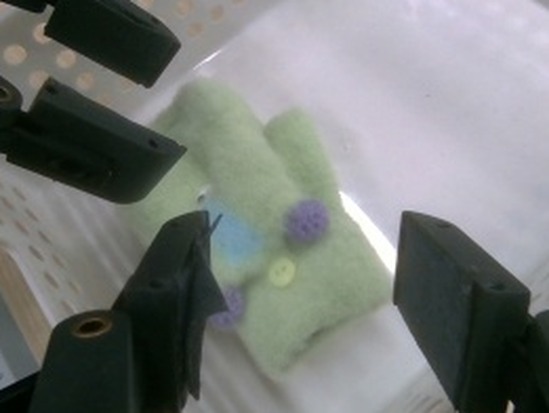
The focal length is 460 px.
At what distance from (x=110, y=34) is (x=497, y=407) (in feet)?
0.51

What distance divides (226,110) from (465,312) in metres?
0.12

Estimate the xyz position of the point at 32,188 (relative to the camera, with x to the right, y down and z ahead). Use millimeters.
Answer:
(-126, -9, 235)

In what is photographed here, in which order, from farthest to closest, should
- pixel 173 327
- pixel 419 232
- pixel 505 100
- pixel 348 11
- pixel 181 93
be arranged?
pixel 348 11
pixel 505 100
pixel 181 93
pixel 419 232
pixel 173 327

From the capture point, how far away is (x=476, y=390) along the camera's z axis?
2.93 inches

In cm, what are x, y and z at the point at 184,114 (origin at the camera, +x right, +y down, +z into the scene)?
(-3.5, -3.5, 17.7)

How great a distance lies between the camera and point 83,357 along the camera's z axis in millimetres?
60

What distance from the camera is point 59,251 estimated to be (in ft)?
0.70

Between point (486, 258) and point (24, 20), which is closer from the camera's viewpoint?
point (486, 258)

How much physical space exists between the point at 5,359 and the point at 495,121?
0.22 m

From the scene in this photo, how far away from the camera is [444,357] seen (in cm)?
8.1

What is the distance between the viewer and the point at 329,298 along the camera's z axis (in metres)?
0.15

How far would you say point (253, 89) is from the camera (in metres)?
0.24

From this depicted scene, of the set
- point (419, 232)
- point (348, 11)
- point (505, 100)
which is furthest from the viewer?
point (348, 11)

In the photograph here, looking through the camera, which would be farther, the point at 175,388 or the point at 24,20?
the point at 24,20

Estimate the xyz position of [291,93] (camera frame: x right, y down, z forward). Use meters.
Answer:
(0.009, -0.059, 0.240)

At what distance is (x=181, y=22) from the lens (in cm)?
23.4

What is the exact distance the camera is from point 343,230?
16.6 centimetres

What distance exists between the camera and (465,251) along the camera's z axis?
0.269ft

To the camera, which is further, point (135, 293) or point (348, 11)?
point (348, 11)

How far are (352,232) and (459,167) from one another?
0.08 meters

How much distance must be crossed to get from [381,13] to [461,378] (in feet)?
0.72

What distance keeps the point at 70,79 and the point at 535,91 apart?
21.9 centimetres
